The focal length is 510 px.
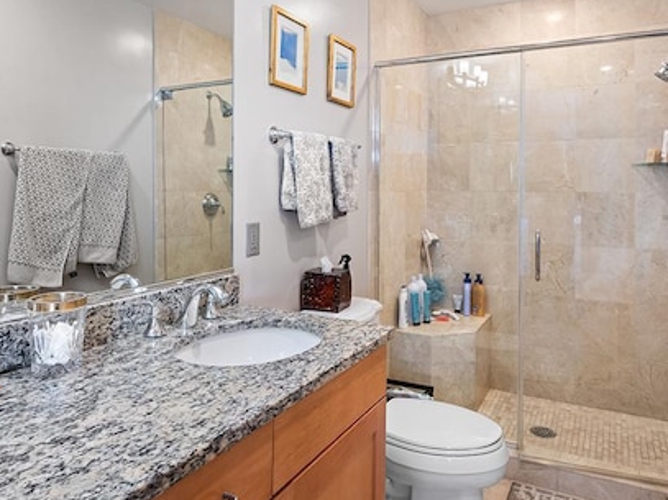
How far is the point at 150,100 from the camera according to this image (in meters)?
1.44

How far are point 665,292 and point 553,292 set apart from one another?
55 cm

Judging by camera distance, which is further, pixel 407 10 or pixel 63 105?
pixel 407 10

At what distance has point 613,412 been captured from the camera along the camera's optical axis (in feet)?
9.30

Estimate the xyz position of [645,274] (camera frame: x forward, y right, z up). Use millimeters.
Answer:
(2686, 1654, -126)

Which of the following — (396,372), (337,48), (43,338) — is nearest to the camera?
(43,338)

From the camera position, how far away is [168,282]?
154cm

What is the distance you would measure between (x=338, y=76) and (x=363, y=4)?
1.67ft

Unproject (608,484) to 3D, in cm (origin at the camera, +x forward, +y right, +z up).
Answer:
(220, 115, -98)

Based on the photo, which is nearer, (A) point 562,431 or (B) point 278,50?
(B) point 278,50

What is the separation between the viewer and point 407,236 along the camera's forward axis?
302 cm

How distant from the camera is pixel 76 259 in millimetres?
1297

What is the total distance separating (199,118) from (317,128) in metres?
0.73

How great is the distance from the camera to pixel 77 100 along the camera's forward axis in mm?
1253

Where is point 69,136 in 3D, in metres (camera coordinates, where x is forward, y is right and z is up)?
(1.24, -0.63, 0.28)

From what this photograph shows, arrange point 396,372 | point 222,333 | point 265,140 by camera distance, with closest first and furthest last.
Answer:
1. point 222,333
2. point 265,140
3. point 396,372

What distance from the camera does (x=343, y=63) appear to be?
2375 millimetres

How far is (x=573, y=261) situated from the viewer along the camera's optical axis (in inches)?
112

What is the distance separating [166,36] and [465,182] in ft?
6.62

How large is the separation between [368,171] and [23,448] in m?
2.18

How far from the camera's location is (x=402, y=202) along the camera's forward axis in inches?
116

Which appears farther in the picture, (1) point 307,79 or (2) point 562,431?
(2) point 562,431

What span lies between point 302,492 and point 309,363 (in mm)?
247
